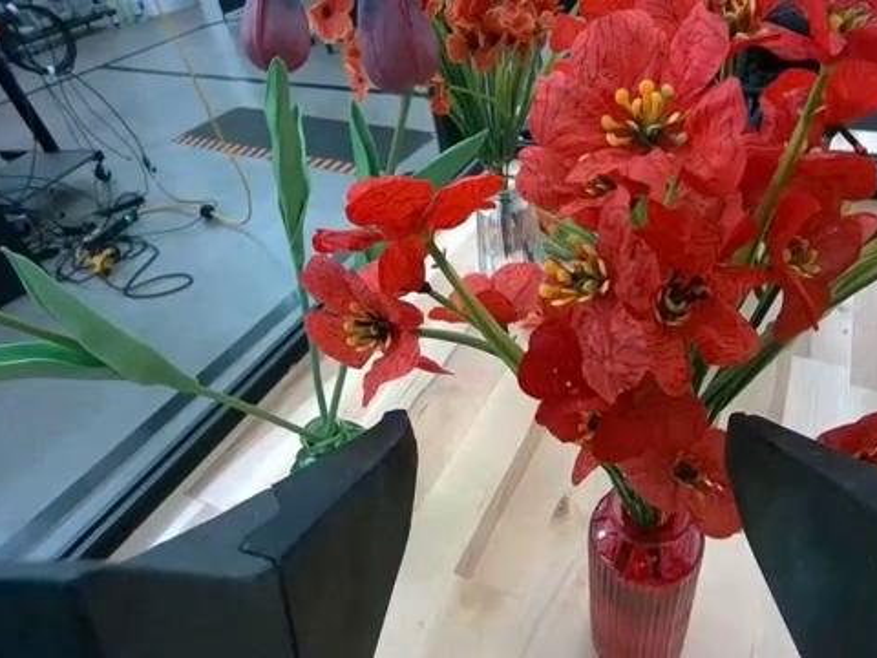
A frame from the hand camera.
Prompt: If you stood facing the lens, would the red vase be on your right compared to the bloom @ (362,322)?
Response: no

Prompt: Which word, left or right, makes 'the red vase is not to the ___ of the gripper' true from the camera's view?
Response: left

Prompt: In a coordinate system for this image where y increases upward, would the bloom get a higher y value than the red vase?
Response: yes

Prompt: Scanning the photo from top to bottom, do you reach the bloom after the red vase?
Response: no

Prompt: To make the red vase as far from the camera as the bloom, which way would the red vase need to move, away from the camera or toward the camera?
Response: toward the camera

